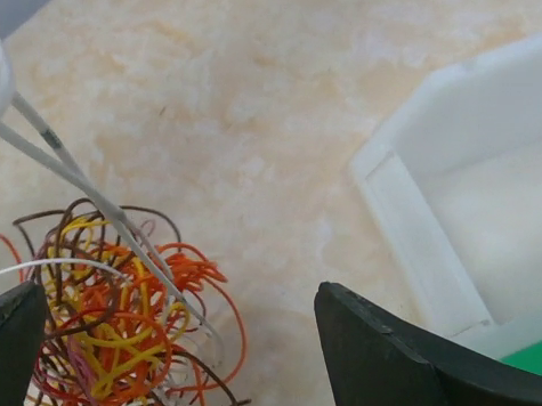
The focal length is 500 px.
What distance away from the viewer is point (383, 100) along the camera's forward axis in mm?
335

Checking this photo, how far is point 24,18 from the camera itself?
49.5 centimetres

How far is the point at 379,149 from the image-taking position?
10.34 inches

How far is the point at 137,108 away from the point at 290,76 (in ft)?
0.381

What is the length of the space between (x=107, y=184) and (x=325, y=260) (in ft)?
0.530

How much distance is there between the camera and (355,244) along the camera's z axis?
0.941ft

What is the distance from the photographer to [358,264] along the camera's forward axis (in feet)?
0.921

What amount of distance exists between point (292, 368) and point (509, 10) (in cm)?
27.5

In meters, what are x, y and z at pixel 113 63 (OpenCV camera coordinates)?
(-0.131, -0.116, 0.400)

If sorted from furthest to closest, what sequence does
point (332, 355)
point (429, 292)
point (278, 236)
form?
point (278, 236)
point (429, 292)
point (332, 355)

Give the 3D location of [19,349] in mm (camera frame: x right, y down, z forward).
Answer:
(-64, 38, 117)

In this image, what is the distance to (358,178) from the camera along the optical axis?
0.275 m

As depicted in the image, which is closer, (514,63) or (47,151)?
(514,63)

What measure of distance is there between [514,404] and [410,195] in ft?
0.628

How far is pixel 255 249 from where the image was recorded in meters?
0.295

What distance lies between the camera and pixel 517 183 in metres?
0.290

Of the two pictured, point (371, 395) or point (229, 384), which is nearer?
point (371, 395)

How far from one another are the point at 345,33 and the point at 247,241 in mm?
175

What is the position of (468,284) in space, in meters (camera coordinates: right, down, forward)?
(0.083, 0.035, 0.223)

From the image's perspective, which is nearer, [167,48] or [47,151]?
[47,151]

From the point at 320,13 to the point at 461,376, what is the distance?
0.350 m

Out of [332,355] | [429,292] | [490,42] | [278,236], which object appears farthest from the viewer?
[490,42]

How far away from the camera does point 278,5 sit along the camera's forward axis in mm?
399
